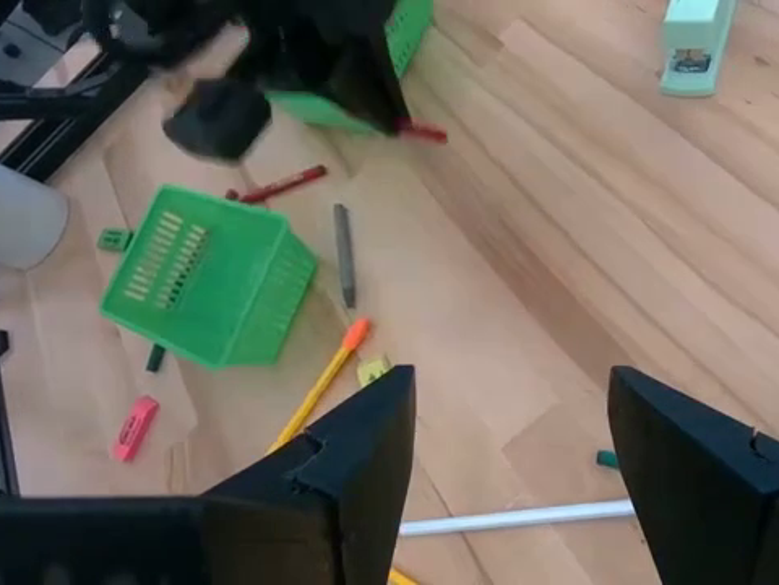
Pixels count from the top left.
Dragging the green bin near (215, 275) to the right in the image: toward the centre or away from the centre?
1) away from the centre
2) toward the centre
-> 2
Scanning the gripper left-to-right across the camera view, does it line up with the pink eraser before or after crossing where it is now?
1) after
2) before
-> 2
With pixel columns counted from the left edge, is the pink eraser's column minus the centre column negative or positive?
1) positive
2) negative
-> 2
